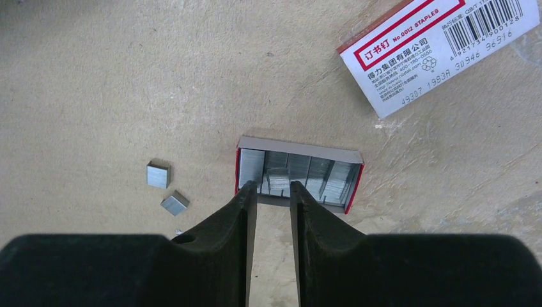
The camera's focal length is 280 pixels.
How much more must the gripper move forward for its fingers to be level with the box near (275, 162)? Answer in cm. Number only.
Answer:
1.1
